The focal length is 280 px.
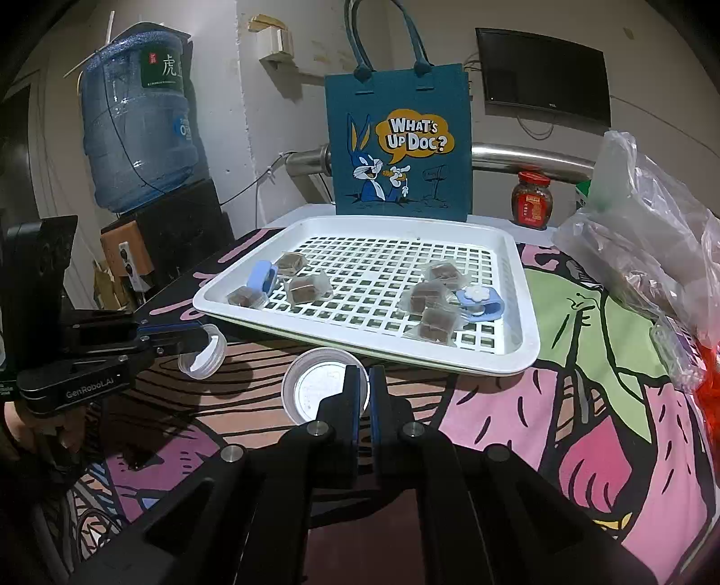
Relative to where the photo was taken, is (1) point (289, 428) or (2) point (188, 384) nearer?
(1) point (289, 428)

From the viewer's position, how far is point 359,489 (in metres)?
0.128

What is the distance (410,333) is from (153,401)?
23.4 cm

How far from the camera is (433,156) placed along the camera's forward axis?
41.6 centimetres

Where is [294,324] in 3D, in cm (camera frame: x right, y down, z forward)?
(-4.9, 1.6, 19.8)

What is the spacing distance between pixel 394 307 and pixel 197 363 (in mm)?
170

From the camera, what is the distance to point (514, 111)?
1.061 metres

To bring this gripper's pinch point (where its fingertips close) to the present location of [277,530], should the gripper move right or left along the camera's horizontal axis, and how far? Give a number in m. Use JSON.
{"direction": "left", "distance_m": 0.018}

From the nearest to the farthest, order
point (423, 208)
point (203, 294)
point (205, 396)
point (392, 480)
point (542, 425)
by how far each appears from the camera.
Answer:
point (392, 480), point (542, 425), point (205, 396), point (203, 294), point (423, 208)

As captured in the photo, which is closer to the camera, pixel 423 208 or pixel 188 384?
pixel 188 384

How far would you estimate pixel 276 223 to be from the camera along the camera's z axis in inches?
21.68

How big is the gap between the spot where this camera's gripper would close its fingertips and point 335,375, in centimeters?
1.5

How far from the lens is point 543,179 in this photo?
1.260ft

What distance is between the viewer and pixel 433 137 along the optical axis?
0.397 m

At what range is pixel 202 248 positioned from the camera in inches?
20.58

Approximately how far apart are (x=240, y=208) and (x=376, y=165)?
339 millimetres

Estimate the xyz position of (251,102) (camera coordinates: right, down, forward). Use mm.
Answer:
(-237, -428, 444)

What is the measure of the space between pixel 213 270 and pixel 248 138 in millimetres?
310

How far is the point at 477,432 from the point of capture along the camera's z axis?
149 mm

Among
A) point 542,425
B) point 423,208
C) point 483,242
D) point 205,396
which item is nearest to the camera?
point 542,425

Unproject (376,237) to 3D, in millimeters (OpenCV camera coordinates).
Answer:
(21, -92, 388)

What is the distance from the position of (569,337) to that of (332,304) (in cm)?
22.8

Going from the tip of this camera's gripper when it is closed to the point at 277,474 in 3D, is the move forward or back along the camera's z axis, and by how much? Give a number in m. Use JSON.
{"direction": "back", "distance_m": 0.074}

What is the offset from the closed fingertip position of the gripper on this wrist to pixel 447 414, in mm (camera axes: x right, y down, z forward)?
(54, 37, 35)

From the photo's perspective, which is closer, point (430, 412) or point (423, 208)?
point (430, 412)

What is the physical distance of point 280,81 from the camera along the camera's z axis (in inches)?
19.48

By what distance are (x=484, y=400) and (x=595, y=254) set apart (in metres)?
0.261
